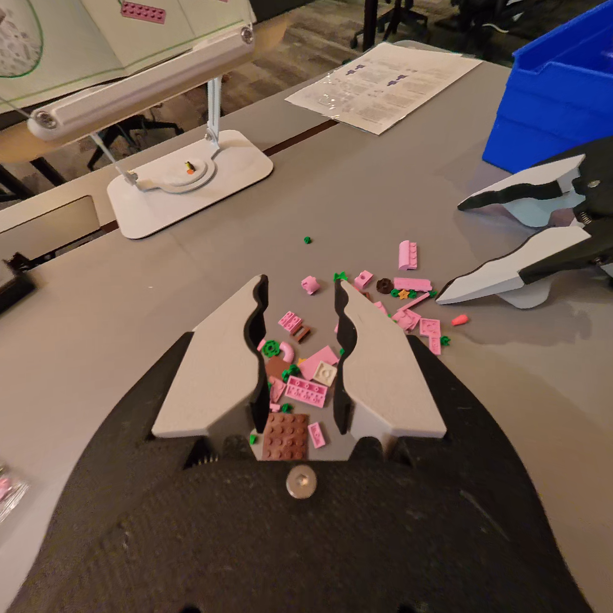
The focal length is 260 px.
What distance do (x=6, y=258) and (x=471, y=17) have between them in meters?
2.456

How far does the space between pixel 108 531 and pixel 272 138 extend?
0.483m

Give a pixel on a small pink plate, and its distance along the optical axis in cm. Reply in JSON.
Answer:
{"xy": [317, 435], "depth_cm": 19.0}

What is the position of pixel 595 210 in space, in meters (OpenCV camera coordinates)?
(0.183, -0.061, 0.163)

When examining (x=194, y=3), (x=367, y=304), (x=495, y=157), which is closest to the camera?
(x=367, y=304)

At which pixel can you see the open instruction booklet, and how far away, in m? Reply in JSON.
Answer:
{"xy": [99, 43], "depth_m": 0.206}

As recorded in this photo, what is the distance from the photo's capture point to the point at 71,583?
3.9 centimetres

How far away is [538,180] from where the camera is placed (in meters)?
0.213

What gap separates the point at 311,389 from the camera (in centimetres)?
20.6

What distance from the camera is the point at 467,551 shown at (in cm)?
4.2

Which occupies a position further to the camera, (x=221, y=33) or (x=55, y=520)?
(x=221, y=33)

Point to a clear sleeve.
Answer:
(381,86)

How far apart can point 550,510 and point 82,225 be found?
0.559 metres

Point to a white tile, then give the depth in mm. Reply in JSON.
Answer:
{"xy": [325, 374], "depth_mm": 212}

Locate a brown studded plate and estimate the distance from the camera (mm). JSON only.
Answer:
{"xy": [286, 436], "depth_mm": 194}

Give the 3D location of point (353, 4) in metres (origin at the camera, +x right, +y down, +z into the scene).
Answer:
(0.533, -3.439, 2.930)

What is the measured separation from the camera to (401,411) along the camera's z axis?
0.067 metres

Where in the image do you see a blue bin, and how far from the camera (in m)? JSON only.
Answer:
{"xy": [557, 93], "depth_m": 0.233}

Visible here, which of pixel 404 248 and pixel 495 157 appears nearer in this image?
pixel 404 248

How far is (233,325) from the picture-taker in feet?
0.319

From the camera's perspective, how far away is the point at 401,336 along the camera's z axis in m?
0.093

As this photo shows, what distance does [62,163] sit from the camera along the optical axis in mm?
1901

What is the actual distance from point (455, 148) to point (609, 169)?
0.213 m
